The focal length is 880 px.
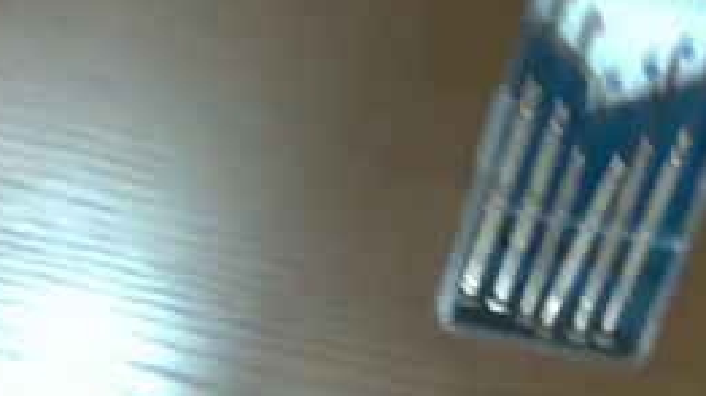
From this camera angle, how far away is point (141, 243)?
293 millimetres

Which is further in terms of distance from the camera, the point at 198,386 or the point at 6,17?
the point at 198,386

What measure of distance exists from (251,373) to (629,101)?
0.513 feet

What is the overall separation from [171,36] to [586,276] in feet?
0.501

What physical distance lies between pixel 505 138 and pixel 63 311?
0.160 m

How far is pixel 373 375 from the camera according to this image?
30.6 cm

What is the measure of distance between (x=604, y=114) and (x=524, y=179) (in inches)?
1.25

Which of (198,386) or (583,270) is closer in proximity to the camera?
(583,270)

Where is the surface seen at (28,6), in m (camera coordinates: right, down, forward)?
(-0.097, -0.057, 0.271)

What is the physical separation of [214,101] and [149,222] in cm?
4.7

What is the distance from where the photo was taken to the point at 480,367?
0.305 m

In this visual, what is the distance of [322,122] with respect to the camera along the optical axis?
0.279 m

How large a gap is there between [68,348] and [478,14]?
0.586 feet

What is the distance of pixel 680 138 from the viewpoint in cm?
27.3

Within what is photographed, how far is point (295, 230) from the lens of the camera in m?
0.290

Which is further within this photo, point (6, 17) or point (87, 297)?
point (87, 297)

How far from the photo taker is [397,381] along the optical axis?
307 mm

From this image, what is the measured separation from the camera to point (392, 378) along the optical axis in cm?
30.6

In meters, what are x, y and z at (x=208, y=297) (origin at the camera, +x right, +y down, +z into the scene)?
(-0.049, 0.034, 0.298)

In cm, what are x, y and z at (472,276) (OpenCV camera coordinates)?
(4.0, 2.6, 29.1)

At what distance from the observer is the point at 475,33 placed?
270 mm
